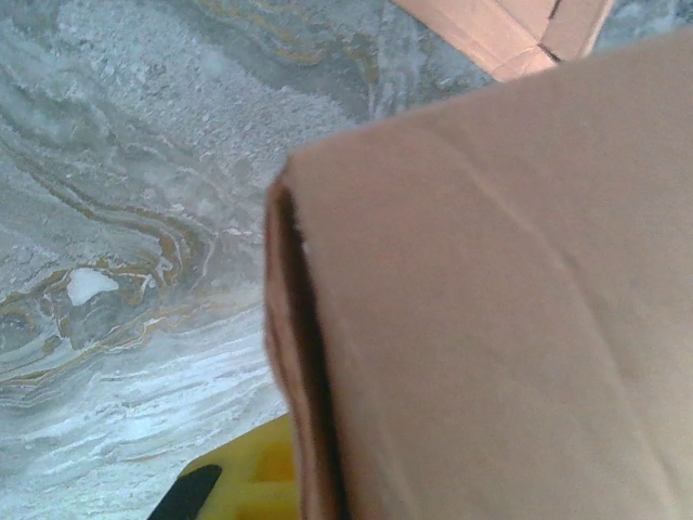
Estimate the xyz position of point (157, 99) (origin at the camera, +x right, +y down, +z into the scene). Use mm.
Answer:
(-94, -78, 203)

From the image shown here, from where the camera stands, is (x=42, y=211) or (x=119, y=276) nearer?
(x=42, y=211)

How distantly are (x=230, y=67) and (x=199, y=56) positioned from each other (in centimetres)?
1.5

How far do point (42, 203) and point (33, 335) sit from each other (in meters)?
0.07

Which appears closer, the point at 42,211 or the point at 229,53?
the point at 42,211

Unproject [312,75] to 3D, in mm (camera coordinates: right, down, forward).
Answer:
(-23, -106, 243)

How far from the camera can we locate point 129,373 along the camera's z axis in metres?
0.23

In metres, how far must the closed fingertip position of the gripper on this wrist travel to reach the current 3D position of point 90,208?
0.18

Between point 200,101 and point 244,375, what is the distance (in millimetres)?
165

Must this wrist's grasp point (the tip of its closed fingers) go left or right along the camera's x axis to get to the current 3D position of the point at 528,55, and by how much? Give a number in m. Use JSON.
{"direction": "right", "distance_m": 0.135}

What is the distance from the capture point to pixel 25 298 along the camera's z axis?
196 millimetres

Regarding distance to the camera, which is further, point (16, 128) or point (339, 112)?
point (339, 112)

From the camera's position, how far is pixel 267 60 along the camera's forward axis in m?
0.23

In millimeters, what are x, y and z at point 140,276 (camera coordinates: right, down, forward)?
(-111, 8, 222)

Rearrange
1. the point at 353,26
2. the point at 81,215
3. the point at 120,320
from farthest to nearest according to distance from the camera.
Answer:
1. the point at 353,26
2. the point at 120,320
3. the point at 81,215

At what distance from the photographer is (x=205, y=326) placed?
0.25 metres

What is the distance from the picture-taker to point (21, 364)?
0.20m

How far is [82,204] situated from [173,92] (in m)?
0.07

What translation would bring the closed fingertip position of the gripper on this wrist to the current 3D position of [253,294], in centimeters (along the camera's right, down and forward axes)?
(-6.1, -1.5, 16.8)

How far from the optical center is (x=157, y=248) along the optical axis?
223 millimetres

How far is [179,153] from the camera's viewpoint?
0.22 metres

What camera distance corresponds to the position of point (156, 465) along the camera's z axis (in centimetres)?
25.6

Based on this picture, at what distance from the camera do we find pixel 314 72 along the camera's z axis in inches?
9.56

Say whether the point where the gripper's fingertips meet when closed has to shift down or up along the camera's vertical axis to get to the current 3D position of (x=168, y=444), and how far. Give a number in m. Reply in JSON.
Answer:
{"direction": "down", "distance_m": 0.077}

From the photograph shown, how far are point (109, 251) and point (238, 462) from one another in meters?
0.18

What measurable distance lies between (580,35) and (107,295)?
1.262ft

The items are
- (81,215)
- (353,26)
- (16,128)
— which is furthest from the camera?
(353,26)
